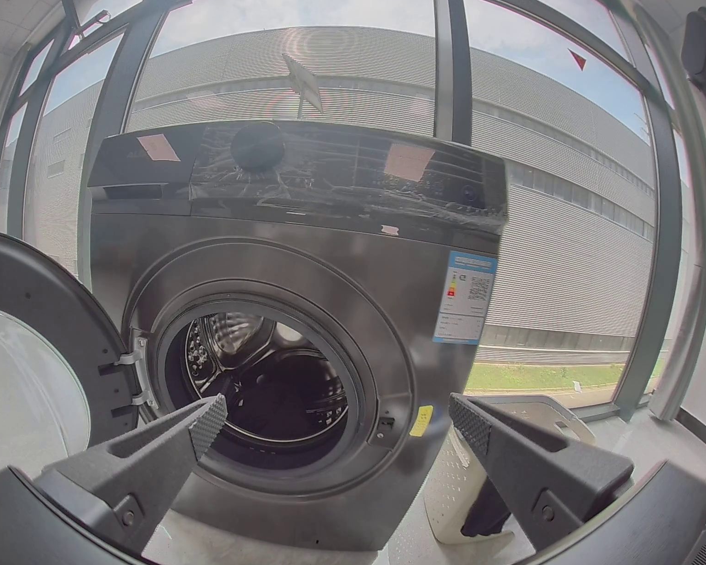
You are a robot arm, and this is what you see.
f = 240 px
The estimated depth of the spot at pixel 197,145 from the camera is two hundred twenty-six millimetres.
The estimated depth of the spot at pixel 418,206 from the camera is two hundred forty-seven millimetres.
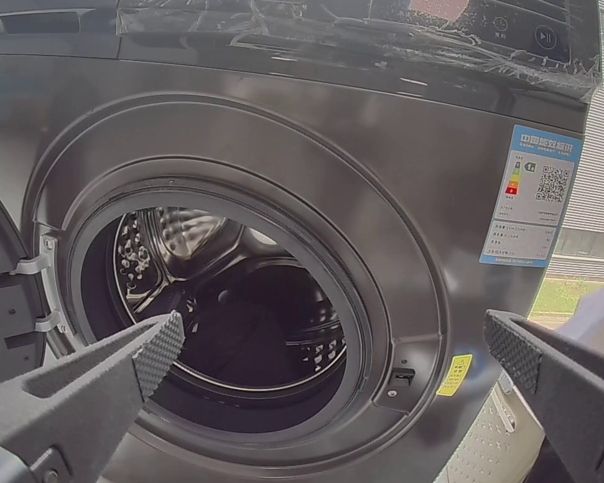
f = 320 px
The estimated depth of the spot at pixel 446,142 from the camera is two hundred eight millimetres.
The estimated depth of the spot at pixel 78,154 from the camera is two hundred fifty-six millimetres.
